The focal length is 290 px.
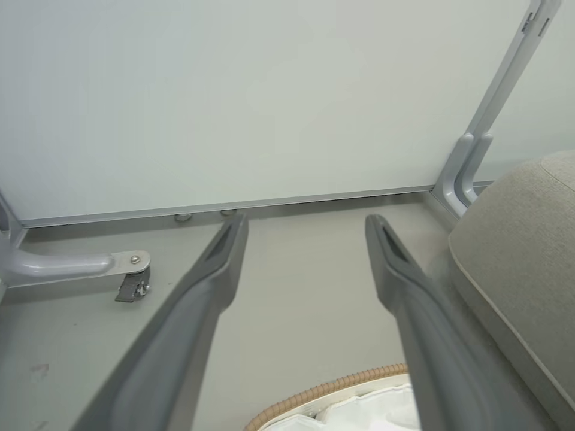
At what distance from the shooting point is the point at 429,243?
72.2 centimetres

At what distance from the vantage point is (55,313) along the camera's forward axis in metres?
0.502

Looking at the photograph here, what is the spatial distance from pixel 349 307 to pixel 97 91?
0.558 m

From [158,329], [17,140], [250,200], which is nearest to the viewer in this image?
[158,329]

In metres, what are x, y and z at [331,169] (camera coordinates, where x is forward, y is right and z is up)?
(0.647, 0.100, 0.103)

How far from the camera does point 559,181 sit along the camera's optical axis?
389 mm

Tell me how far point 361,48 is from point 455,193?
0.505 m

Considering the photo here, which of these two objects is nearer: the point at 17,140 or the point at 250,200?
the point at 17,140

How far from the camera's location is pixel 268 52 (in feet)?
1.460

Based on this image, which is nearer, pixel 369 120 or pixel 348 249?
pixel 369 120

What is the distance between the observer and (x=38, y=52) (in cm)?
36.9

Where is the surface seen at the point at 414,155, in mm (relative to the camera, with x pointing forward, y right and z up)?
(684, 307, 145)

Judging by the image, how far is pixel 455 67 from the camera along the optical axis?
21.55 inches

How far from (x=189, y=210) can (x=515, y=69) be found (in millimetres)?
765

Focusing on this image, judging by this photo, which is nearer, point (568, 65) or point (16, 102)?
point (16, 102)

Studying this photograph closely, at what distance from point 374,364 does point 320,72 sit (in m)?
0.508

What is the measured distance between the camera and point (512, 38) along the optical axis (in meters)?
0.534

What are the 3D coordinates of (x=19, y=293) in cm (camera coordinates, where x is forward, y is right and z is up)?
(51.9, -47.5, -13.9)

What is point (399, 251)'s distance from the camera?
8.3 cm

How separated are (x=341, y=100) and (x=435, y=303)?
0.527 metres

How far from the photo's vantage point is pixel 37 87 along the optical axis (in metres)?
0.397

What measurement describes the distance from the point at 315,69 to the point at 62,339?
60.6cm

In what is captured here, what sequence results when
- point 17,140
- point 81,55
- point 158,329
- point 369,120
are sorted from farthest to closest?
point 369,120 → point 17,140 → point 81,55 → point 158,329
